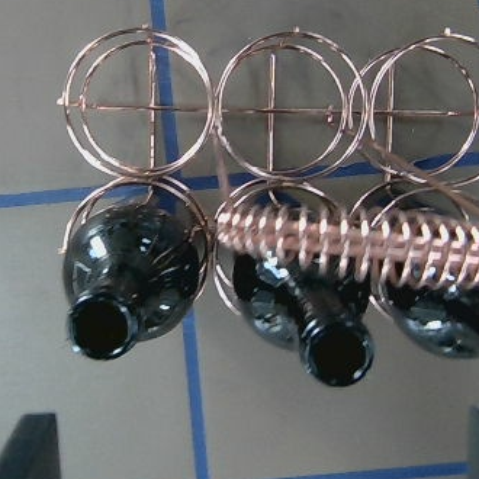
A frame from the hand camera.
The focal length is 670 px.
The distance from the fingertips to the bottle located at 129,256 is 15.2 centimetres.
